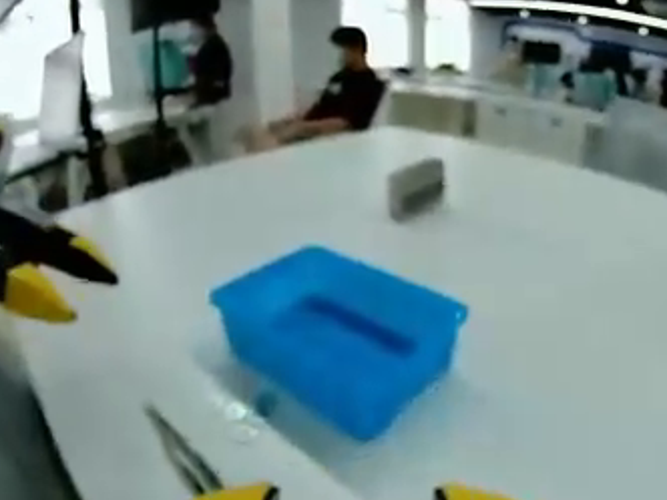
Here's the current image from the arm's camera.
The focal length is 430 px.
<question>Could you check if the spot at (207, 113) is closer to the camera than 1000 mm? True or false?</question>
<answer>False.</answer>
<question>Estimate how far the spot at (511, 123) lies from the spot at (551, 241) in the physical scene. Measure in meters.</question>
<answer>2.285</answer>
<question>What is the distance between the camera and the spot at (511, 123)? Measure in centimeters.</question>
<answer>249.6</answer>
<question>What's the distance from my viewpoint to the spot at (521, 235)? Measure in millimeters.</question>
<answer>551</answer>
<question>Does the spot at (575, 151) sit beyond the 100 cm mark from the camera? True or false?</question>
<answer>True.</answer>
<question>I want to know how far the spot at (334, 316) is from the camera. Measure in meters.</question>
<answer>0.382</answer>
